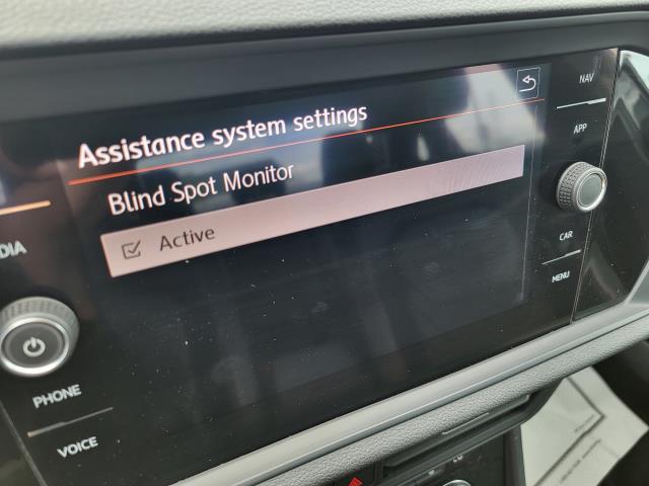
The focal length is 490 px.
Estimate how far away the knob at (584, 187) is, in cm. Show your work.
Edges: (556, 187), (607, 187)
Physical size ≈ 2.2 cm
Size in the image = 607 − 556 = 51 px
Distance = focal length × physical size / size in the image = 490 × 2.2 / 51 = 21.1 cm
